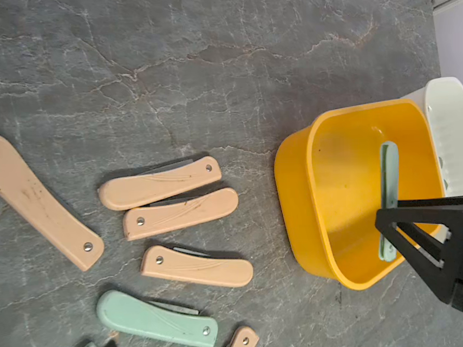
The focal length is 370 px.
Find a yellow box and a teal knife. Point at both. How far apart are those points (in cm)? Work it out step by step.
Yellow box: at (326, 162), depth: about 43.5 cm
Teal knife: at (156, 320), depth: about 27.1 cm
Gap in the image plane: about 18.1 cm
Depth gap = 43.5 - 27.1 = 16.4 cm
Total distance = sqrt(gap in the image plane^2 + depth gap^2) = sqrt(18.1^2 + 16.4^2) = 24.4 cm
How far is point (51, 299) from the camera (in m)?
0.237
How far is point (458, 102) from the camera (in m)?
0.588
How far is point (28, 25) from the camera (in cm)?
25.0
